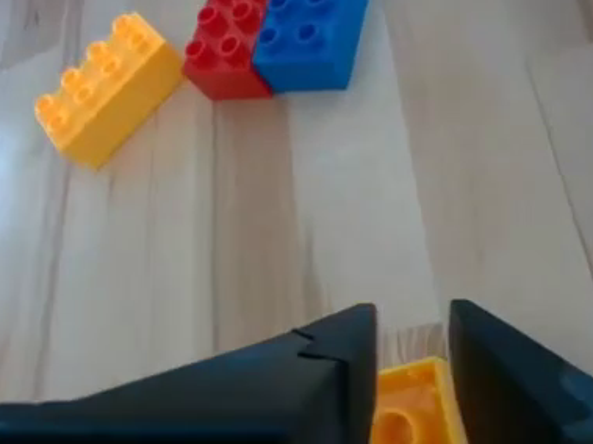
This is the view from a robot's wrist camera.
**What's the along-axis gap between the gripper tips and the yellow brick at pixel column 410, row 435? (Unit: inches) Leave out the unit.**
0.5

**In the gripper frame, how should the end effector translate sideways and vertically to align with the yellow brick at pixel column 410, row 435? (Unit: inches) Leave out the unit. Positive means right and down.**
0.1, 1.6

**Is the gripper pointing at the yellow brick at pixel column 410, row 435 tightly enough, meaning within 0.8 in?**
no

